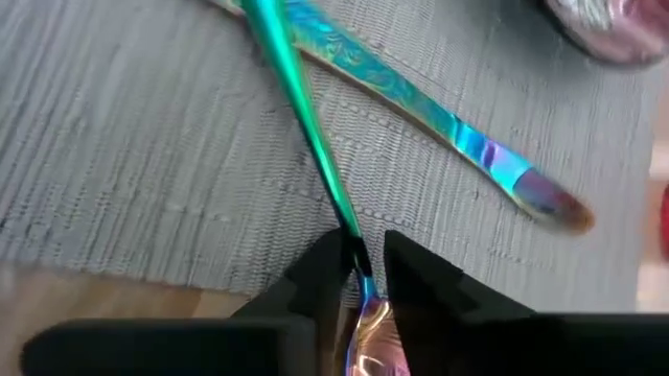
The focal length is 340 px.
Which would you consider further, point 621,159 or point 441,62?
point 621,159

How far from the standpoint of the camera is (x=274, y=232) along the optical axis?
0.092 m

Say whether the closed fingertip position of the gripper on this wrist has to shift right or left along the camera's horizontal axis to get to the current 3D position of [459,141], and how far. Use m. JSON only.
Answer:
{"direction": "right", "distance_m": 0.034}

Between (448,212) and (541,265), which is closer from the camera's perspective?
(448,212)

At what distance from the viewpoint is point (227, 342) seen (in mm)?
35

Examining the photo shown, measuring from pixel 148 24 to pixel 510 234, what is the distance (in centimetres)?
14.8

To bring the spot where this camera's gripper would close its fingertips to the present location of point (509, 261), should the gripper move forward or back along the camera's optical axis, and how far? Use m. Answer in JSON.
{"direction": "forward", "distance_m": 0.035}

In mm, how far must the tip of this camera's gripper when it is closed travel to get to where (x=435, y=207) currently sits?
31

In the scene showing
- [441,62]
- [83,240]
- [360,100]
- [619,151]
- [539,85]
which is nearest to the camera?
[83,240]

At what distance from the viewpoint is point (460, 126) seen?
12.0 cm

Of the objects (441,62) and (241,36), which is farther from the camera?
(441,62)

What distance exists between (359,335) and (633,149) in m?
0.209

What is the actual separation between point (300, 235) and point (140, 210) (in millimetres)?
40

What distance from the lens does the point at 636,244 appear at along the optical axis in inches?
8.02

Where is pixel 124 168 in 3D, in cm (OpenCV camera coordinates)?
(-4.7, -0.5, 7.7)

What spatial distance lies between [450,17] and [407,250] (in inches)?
3.66

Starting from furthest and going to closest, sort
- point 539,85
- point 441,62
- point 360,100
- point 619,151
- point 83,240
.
1. point 619,151
2. point 539,85
3. point 441,62
4. point 360,100
5. point 83,240

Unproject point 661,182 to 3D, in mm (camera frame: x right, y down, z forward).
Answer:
(215, -5, 220)

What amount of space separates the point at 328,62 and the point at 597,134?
0.165 meters

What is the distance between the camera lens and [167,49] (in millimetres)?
81

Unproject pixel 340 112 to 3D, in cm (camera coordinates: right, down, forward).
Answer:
(0.2, -2.3, 10.1)

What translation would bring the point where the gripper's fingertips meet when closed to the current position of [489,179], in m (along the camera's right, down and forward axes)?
(0.052, -0.023, 0.027)

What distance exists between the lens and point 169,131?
0.268 ft

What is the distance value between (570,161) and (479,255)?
0.257ft

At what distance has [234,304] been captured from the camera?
0.289 ft

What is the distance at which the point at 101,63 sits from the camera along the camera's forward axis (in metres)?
0.075

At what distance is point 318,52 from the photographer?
0.311 ft
